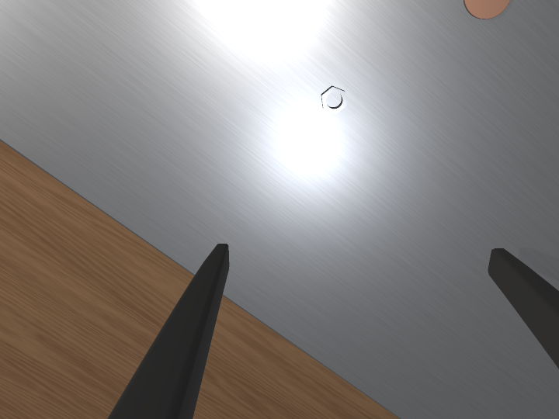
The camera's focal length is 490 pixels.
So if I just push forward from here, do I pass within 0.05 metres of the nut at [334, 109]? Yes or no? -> yes
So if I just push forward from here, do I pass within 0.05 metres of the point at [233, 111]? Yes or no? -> no
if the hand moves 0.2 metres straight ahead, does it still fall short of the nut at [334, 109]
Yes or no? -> no
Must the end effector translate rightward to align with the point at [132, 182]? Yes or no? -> no
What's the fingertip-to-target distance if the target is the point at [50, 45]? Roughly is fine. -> 0.21 metres
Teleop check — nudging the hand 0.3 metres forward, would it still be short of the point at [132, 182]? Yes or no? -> no
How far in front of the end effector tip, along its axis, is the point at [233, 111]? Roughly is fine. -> 0.13 metres
